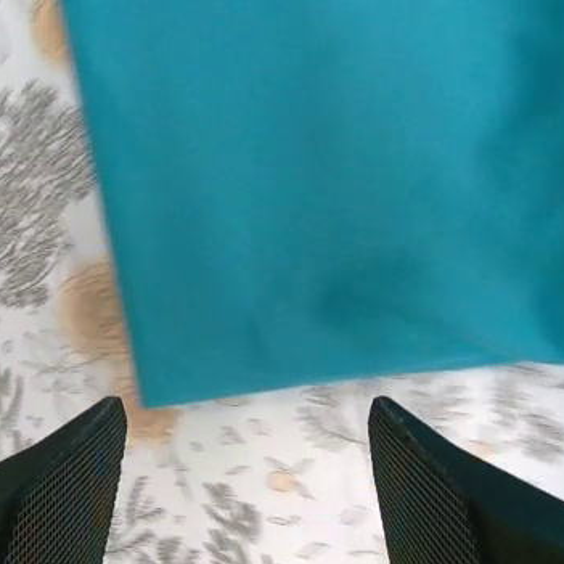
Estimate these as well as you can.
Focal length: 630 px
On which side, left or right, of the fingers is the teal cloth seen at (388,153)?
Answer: right
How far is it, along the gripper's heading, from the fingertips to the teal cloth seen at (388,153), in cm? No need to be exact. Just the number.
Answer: 9
